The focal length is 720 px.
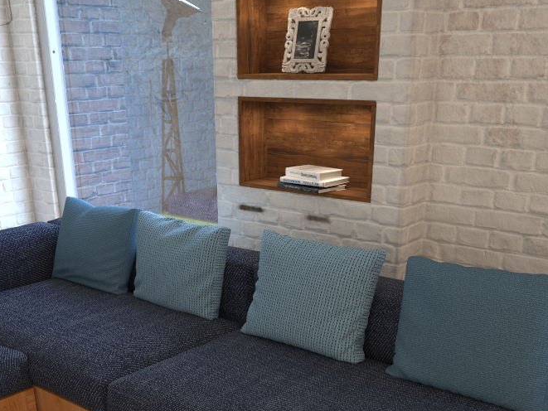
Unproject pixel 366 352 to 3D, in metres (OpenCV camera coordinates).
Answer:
(0.34, 0.54, 2.65)

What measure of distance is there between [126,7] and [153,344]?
2.00m

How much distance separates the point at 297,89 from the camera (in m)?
3.06

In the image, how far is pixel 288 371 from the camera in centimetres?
243

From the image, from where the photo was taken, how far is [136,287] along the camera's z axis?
331 cm

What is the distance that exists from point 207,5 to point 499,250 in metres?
1.81

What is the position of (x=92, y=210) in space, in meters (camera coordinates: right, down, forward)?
(-0.86, 0.03, 3.50)

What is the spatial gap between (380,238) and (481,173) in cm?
43

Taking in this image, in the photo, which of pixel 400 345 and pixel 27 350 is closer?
pixel 400 345

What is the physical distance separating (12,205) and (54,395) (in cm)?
223

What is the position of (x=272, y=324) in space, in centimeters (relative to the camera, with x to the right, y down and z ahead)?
(0, 44, 268)

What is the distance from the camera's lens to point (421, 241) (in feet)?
9.79

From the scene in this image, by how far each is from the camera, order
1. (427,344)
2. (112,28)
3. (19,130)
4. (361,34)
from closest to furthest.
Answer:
1. (427,344)
2. (361,34)
3. (112,28)
4. (19,130)

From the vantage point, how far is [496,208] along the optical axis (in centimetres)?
277

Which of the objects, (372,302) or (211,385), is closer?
(211,385)

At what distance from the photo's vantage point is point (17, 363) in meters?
2.66

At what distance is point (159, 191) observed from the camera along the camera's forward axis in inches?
161

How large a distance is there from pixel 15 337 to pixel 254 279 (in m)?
1.00

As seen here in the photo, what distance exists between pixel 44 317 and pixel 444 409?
5.69ft

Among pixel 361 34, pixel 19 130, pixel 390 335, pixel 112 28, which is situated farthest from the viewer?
pixel 19 130

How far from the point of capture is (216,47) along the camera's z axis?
3.30m

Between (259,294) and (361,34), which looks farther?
(361,34)

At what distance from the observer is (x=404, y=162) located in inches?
110
